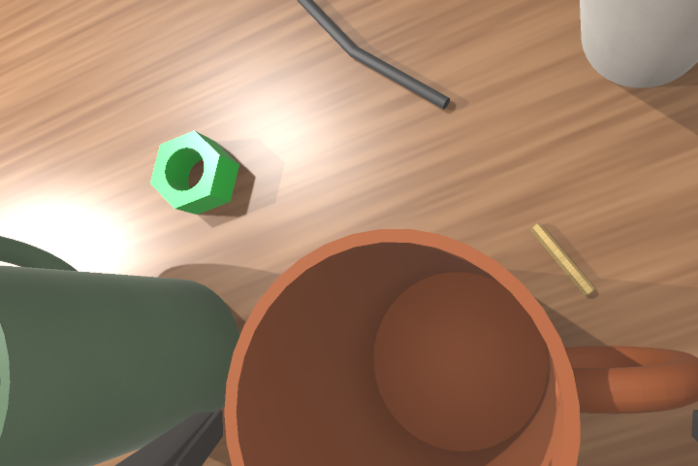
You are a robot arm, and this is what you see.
1. Across and up/down, how far is the driver bit from where the TCP is pointing (millimeters)? Reply in plain English.
Centering the claw on the driver bit means moving it 51 mm right and 17 mm up.
2. Could you work out how far sideways the hand has to go to line up with the mug located at [426, 364] (millimeters)? Reply in plain English.
Laterally, the mug located at [426, 364] lies away from the gripper tips by 3 mm left.
3. left/right + up/down from the gripper axis to the nut
I need it in millimeters. Reply in plain English.
The planar move that aligns the end effector with the nut is 119 mm left and 55 mm up.
